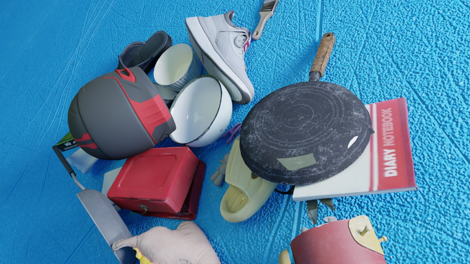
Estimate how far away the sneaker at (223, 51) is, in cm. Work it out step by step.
Edges: (228, 11), (242, 104)
Real size across the line of sight: about 20.6 cm
Size in the image = sqrt((242 - 228)^2 + (104 - 11)^2) = 94 px
Focal length: about 340 px
Depth = focal length * real size / size in the image = 340 * 20.6 / 94 = 74.5 cm
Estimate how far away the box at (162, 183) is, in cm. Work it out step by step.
Edges: (106, 193), (200, 193)
Real size across the line of sight: about 18.6 cm
Size in the image = 200 - 106 = 94 px
Depth = focal length * real size / size in the image = 340 * 18.6 / 94 = 67.3 cm
